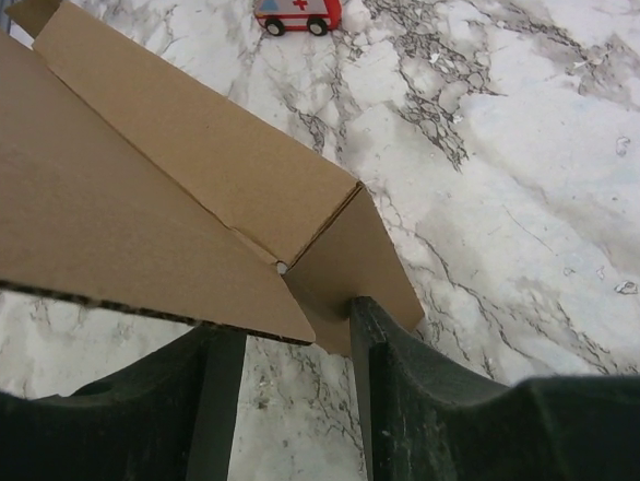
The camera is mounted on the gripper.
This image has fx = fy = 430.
- Length of the straight line joining the spot at pixel column 204, row 243 and the spot at pixel column 239, row 48, in centimeters?
- 31.3 cm
- Length of the straight line joining the spot at pixel column 453, row 195 and the spot at pixel column 596, row 216, in centimeters?
- 7.1 cm
- Length of the straight line joining the spot at pixel column 330, row 313 and the spot at pixel column 493, row 374, in centimeters?
- 10.4 cm
- What's the range from the camera to the spot at pixel column 493, row 374, in centimeters?
- 20.0 cm
- From where this photo was taken, how far away is the spot at pixel column 330, row 313, in centimeters?
- 14.2 cm
- I'd like to know how much farther the spot at pixel column 93, row 333 is than the spot at pixel column 596, row 216 from where the camera is. Give it in centimeters.
- 7.0 cm
